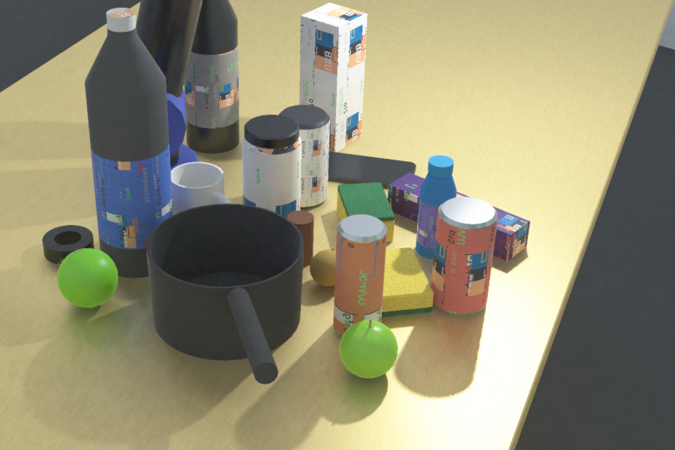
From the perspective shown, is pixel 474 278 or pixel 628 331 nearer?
pixel 474 278

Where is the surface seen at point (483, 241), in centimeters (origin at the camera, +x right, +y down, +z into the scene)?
(15.9, 1.8, 122.9)

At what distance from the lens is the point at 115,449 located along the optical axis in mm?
1077

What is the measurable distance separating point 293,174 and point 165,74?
0.21 meters

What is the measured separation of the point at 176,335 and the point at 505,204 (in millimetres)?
517

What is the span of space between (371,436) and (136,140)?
1.354ft

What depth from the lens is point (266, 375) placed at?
100.2 cm

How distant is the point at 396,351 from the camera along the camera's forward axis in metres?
1.17

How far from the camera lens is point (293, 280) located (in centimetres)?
119.6

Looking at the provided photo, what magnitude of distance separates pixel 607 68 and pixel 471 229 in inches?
31.26

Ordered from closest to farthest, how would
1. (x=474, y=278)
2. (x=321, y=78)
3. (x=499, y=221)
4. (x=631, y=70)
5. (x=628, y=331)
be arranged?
(x=474, y=278), (x=499, y=221), (x=321, y=78), (x=631, y=70), (x=628, y=331)

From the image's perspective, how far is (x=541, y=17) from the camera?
6.851ft

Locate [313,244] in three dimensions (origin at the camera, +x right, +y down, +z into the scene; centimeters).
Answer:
(-2.9, 2.4, 139.9)

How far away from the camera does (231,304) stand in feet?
3.69

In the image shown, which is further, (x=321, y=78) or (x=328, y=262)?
(x=321, y=78)

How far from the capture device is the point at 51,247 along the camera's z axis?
1.34m

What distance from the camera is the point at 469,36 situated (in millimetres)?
1997

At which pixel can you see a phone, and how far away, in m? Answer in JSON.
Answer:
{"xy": [366, 169], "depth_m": 1.552}
